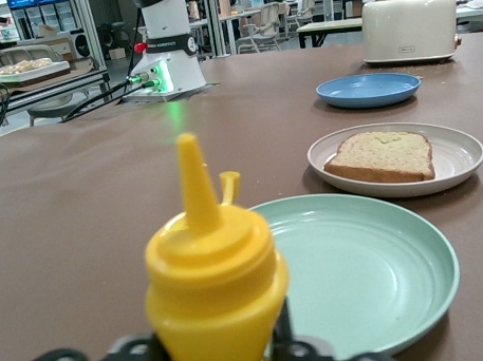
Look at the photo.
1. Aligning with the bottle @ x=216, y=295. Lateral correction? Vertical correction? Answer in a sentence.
That's 0.0 inches left and 1.4 inches up.
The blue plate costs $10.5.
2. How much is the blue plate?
$10.5
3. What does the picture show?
A yellow squeeze bottle is held over a brown table with plates, a slice of bread, a toaster and a white robot arm base.
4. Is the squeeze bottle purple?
No, it's yellow.
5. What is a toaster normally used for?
Toasting bread.
